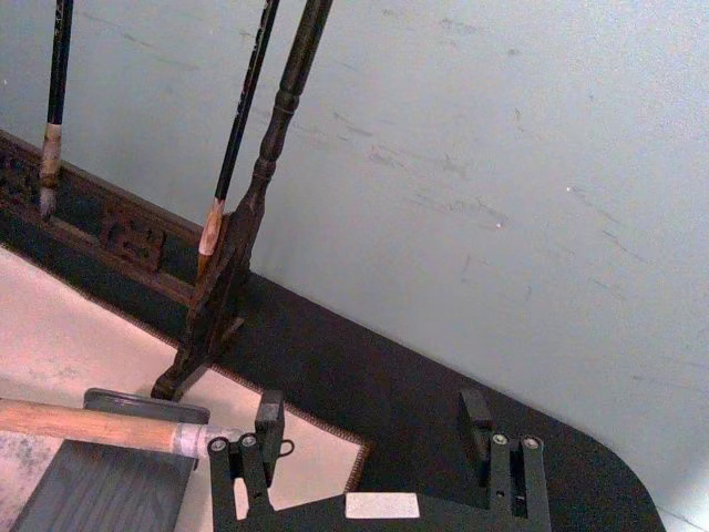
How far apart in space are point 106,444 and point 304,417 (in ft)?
0.474

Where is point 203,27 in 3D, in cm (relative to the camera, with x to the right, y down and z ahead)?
(-13.9, -22.5, 40.6)

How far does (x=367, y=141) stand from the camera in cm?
40.1

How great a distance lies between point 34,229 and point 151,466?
0.305m

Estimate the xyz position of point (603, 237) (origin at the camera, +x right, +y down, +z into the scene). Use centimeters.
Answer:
(21.8, -2.5, 37.6)

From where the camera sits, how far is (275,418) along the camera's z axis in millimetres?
150

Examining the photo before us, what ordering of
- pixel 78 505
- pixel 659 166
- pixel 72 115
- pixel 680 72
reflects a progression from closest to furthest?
pixel 78 505, pixel 680 72, pixel 659 166, pixel 72 115

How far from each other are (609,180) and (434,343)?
21.8 centimetres

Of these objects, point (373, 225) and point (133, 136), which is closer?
point (373, 225)

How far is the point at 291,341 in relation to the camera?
396mm

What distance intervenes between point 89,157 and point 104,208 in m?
0.245

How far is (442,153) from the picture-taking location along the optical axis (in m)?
0.387

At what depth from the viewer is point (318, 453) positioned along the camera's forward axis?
0.969 ft

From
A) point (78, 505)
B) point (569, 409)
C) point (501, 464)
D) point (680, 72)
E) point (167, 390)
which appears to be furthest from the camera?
point (569, 409)

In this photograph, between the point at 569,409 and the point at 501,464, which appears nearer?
the point at 501,464

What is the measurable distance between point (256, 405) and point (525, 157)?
29.5cm

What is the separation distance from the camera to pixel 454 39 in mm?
354

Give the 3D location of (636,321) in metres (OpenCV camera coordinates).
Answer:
(0.258, 0.050, 0.392)

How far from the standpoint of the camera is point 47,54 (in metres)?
0.460

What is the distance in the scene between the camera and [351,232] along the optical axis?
1.428 ft

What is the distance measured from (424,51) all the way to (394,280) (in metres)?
0.210

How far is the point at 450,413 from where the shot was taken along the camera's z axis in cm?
38.3
